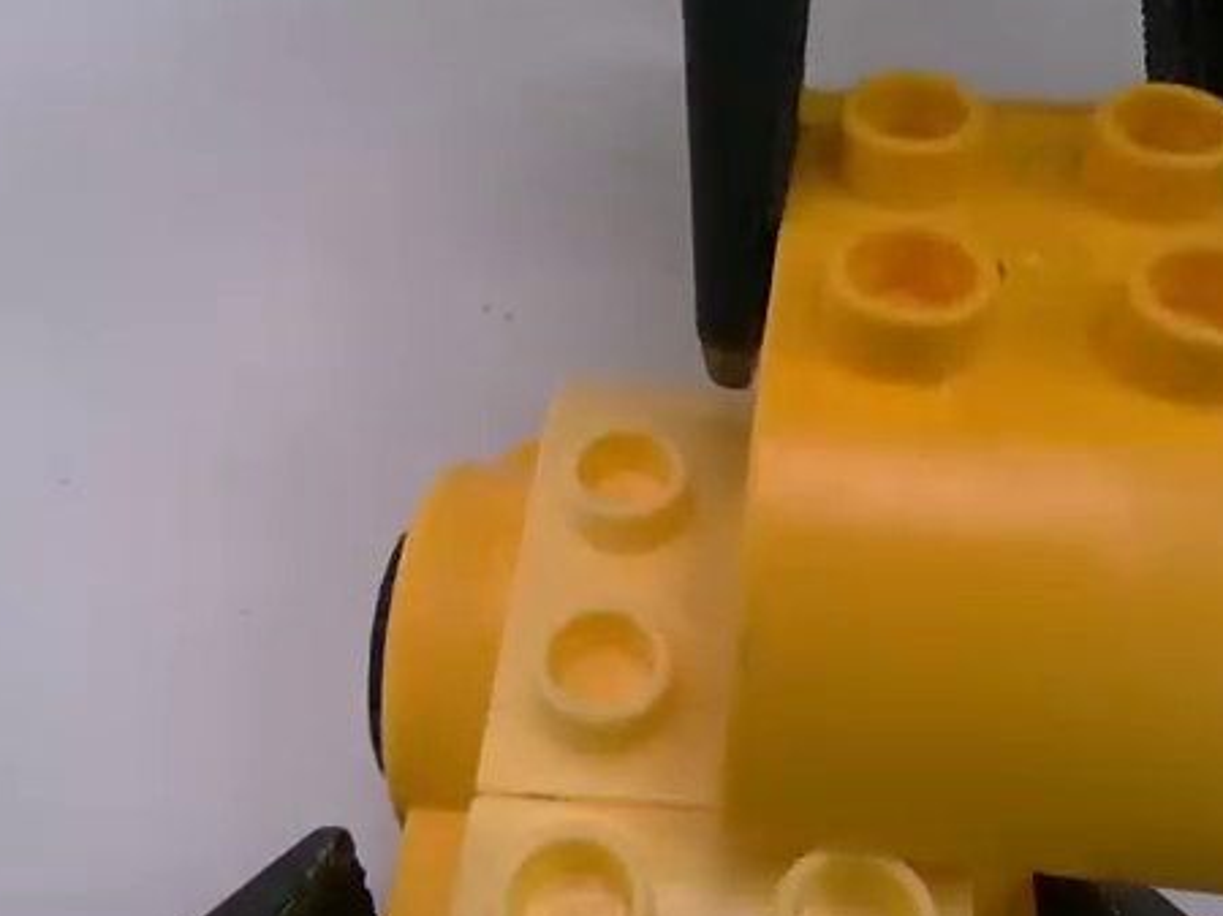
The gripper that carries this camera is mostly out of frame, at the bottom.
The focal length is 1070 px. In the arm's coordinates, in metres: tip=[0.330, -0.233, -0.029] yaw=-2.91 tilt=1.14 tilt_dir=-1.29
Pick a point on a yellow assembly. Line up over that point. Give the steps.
Yellow assembly: at (765, 686)
Going straight down, the gripper lands at: (681, 892)
Gap right in the image ~ 0.009 m
Gap up in the image ~ -0.004 m
Image right, in the arm's axes = (cos(yaw), sin(yaw)) = (cos(-2.91), sin(-2.91)) = (-0.973, -0.230)
Image up, in the arm's axes = (-sin(yaw), cos(yaw)) = (0.230, -0.973)
Move = gap right * image right + gap up * image up = 0.009 * (-0.973, -0.230) + (-0.004) * (0.230, -0.973) = (-0.010, 0.002) m
Goal = tip + move = (0.330, -0.233) + (-0.010, 0.002) = (0.320, -0.231) m
Distance to move = sqrt((-0.010)**2 + 0.002**2) = 0.010 m
Already lined up (within 0.02 m)? 0.010 < 0.02, so yes
